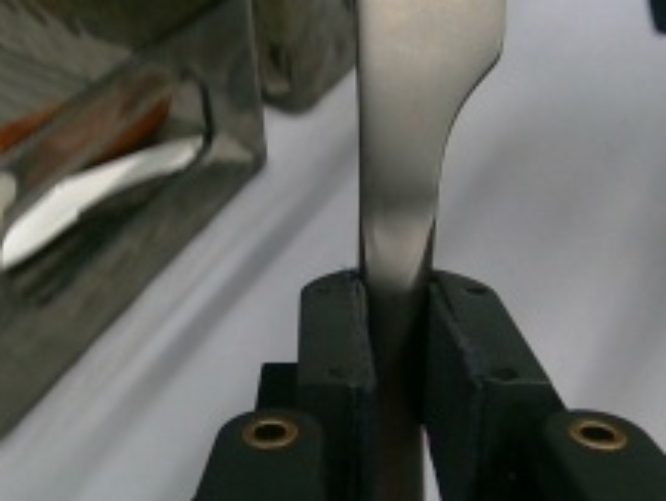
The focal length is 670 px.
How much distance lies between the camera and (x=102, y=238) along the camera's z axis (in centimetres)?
19.7

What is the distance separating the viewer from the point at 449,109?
0.328 feet

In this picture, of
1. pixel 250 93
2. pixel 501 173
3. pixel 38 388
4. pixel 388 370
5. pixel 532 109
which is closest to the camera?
pixel 388 370

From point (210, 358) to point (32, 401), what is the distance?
0.174 feet

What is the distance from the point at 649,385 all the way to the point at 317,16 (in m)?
0.178

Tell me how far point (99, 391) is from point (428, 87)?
0.147m

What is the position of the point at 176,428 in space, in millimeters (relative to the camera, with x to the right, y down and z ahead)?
(-46, 52, 192)

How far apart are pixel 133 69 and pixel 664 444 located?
0.595 feet

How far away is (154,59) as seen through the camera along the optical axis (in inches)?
7.31

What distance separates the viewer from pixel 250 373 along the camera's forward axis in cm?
20.4

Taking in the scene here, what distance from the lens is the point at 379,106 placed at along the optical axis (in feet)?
0.327

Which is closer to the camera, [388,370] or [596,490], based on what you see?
[596,490]

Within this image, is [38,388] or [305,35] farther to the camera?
[305,35]

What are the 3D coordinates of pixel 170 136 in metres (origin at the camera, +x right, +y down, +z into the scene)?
(-0.061, -0.042, 0.251)

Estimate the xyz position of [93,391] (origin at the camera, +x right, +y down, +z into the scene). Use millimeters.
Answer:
(-72, 43, 200)

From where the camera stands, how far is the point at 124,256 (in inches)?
8.13

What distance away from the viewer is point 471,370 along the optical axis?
7.7 centimetres

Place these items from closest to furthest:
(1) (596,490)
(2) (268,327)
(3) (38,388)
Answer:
(1) (596,490) → (3) (38,388) → (2) (268,327)

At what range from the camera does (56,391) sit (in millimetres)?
200

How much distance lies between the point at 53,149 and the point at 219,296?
0.076 meters

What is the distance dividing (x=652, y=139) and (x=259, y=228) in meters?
0.164

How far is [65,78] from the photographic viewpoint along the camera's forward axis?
304mm

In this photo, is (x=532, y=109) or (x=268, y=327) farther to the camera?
(x=532, y=109)
